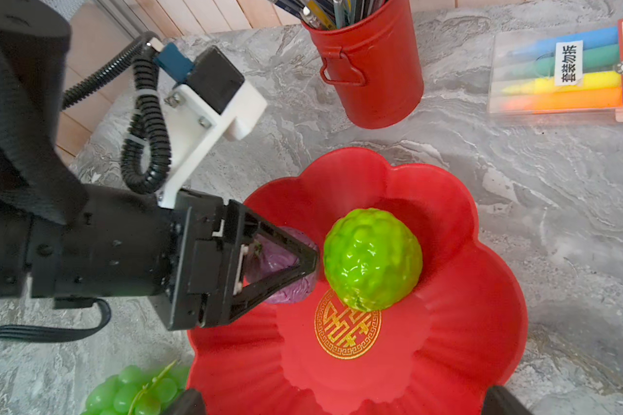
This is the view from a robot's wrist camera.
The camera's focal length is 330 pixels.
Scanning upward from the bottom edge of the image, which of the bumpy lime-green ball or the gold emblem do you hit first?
The gold emblem.
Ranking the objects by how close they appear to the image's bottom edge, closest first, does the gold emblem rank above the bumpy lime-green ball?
Yes.
